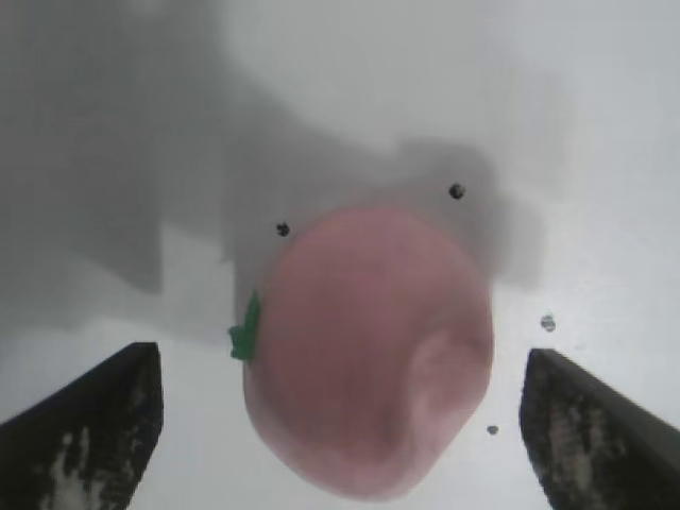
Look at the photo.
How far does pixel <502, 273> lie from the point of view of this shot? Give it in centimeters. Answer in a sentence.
That's 14.4 centimeters.

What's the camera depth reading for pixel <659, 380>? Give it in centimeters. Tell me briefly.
Maybe 15.2 centimeters.

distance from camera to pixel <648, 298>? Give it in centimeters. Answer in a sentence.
The camera is 14.5 centimeters from pixel <648, 298>.

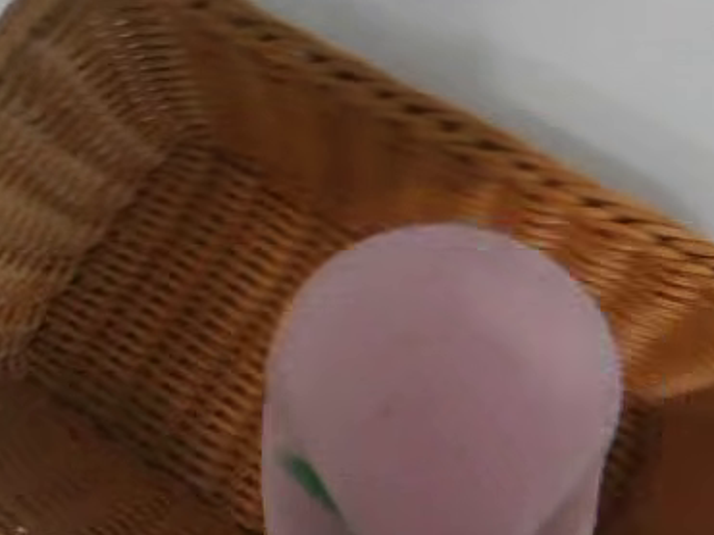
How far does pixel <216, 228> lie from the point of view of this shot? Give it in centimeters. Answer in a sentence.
That's 37.3 centimeters.

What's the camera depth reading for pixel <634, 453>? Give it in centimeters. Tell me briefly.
Maybe 34.5 centimeters.

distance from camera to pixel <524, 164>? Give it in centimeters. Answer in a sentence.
The camera is 29.1 centimeters from pixel <524, 164>.

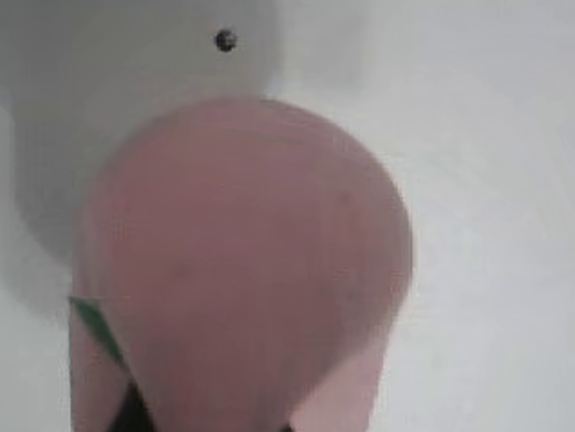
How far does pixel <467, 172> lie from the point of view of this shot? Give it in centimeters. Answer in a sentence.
That's 18.8 centimeters.

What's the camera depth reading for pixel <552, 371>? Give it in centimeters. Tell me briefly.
Maybe 20.9 centimeters.

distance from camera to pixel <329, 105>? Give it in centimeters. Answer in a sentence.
The camera is 17.8 centimeters from pixel <329, 105>.

